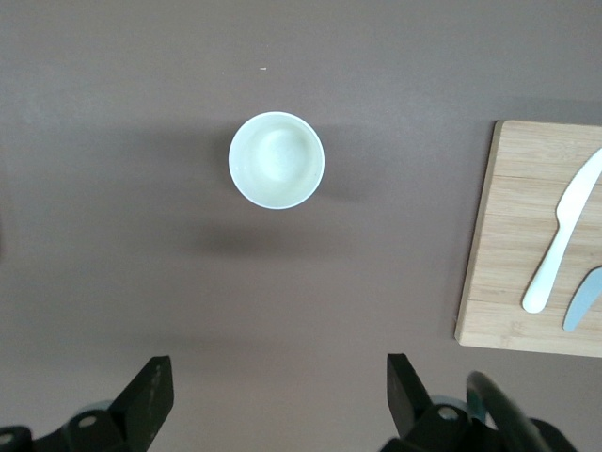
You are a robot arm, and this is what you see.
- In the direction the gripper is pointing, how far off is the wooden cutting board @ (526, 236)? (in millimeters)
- 200 millimeters
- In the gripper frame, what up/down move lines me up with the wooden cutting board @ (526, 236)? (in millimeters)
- Up 27 millimeters
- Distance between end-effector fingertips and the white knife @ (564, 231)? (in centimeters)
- 33.6 centimeters
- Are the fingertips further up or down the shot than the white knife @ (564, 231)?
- Down
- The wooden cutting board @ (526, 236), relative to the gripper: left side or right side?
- Right
